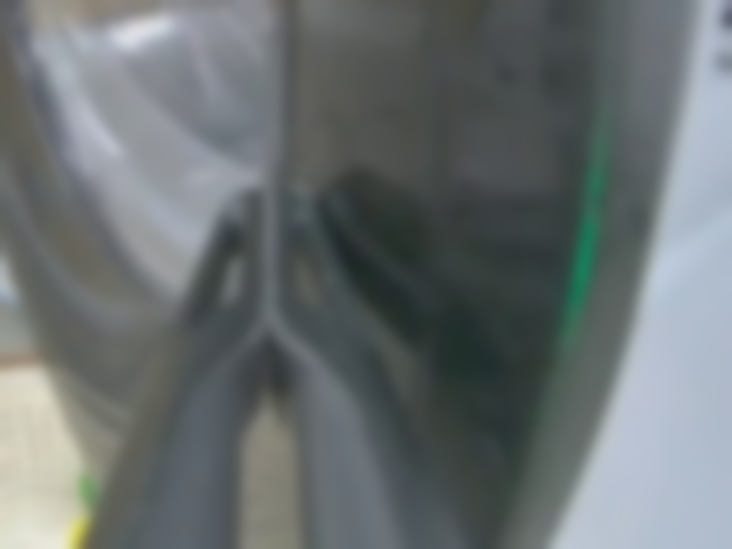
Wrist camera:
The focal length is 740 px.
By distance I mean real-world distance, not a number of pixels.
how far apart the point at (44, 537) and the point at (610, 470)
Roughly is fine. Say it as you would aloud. forty centimetres
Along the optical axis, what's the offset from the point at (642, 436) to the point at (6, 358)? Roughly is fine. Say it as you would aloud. twelve centimetres
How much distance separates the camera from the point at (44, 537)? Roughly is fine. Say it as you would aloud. fifty-five centimetres
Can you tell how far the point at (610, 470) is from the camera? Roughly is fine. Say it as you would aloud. thirty-nine centimetres
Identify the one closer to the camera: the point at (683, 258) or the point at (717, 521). the point at (683, 258)
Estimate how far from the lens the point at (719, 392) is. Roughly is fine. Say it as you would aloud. thirty-three centimetres
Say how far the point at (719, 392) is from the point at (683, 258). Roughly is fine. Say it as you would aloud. six centimetres
